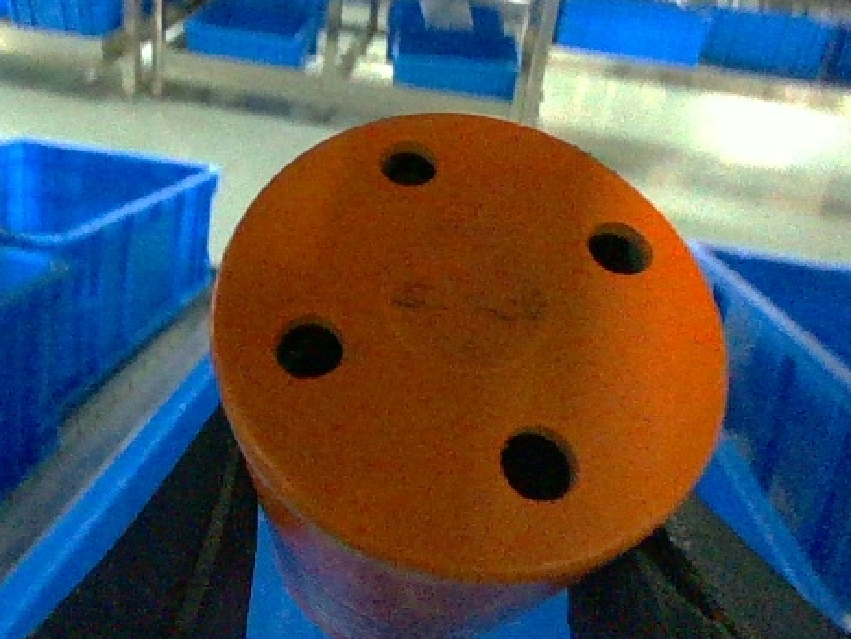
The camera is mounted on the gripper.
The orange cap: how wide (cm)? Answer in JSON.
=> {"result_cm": 4.6}
